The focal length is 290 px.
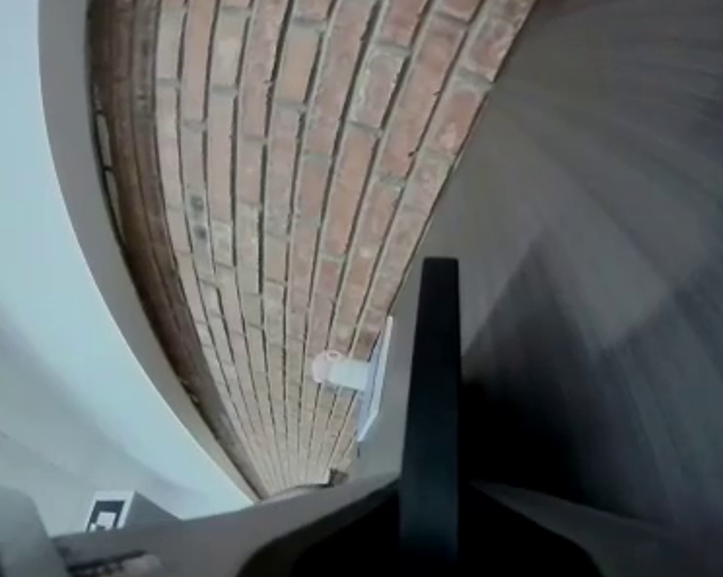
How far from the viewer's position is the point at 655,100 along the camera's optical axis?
0.221 ft

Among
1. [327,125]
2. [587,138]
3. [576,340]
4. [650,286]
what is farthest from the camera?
[327,125]

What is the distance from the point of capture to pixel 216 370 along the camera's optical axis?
1018 mm

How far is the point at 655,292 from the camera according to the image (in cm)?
5.7

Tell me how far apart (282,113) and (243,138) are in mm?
85

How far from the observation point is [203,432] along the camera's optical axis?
1.355 m

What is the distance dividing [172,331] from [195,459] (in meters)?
1.177

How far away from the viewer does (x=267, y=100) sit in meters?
0.427

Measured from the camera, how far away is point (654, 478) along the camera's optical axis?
0.039 m

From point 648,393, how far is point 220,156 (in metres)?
0.617

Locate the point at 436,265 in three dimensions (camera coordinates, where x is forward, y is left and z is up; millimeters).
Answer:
(125, -32, 11)

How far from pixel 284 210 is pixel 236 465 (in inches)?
88.43

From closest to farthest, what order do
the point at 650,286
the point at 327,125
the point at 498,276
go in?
the point at 650,286
the point at 498,276
the point at 327,125

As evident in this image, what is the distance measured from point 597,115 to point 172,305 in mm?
982

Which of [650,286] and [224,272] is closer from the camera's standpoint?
[650,286]

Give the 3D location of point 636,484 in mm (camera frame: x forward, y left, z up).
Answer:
(43, -67, -49)

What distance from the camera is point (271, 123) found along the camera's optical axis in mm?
449

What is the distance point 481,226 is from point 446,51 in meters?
0.282

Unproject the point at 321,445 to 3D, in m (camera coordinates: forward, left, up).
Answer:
(1.349, 0.223, -0.768)

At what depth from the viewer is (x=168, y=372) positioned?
985 mm

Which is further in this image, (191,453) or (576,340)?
(191,453)

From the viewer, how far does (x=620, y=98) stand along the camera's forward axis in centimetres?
8.8
